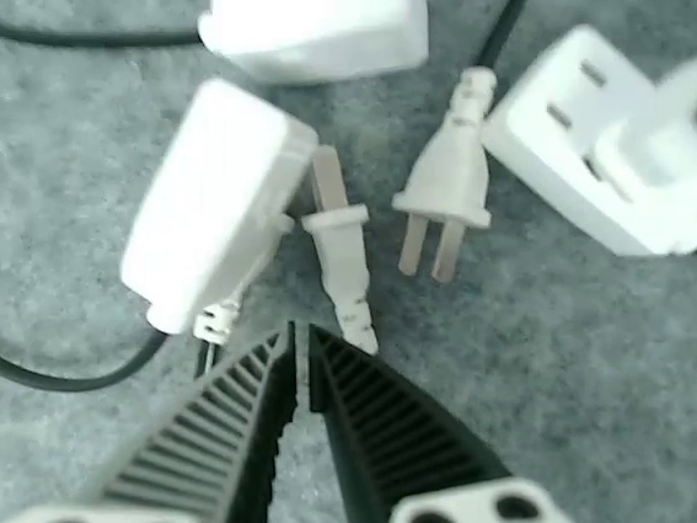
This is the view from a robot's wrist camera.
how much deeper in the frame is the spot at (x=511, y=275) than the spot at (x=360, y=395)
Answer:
~1.8 inches
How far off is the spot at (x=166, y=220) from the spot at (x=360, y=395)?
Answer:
~2.2 inches
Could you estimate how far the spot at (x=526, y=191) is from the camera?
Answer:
~5.7 inches
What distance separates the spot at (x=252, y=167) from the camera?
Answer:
~4.5 inches
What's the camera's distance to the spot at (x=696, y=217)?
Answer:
~4.6 inches
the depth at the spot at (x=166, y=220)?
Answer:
~4.7 inches
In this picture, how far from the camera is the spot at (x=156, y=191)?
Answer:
~4.7 inches
